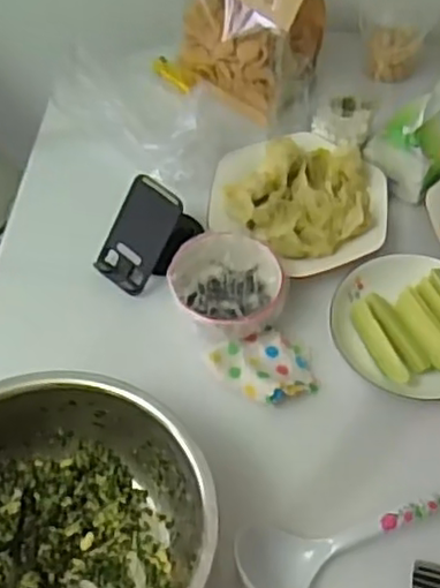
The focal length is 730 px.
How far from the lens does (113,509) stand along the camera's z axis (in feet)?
2.170

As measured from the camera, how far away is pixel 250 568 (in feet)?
2.056

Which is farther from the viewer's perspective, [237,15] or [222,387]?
[237,15]

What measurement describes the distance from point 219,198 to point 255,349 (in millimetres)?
203

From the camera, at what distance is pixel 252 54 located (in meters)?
0.970

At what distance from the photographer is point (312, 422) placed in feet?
2.377

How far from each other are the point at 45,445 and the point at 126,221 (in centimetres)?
26.6

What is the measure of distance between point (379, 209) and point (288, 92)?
20.2 centimetres

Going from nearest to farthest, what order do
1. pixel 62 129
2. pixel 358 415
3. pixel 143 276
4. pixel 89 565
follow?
pixel 89 565, pixel 358 415, pixel 143 276, pixel 62 129

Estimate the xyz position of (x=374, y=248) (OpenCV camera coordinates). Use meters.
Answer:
(0.177, -0.051, 0.838)

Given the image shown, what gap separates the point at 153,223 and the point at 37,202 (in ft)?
0.558

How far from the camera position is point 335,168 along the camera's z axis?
906 millimetres

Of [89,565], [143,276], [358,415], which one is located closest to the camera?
[89,565]

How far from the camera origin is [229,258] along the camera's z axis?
0.773 metres

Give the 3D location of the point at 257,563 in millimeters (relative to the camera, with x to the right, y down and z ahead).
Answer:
(33, 240, 629)

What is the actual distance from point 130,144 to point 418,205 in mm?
355

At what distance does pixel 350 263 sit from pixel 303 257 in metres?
0.054

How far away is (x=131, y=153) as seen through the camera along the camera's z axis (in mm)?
921

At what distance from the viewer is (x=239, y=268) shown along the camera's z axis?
2.554 ft

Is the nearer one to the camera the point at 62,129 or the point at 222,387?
the point at 222,387

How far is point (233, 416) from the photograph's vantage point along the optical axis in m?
0.726

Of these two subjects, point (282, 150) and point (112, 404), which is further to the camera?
point (282, 150)

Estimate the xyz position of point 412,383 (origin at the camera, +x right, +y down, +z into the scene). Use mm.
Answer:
(199, 91, 738)
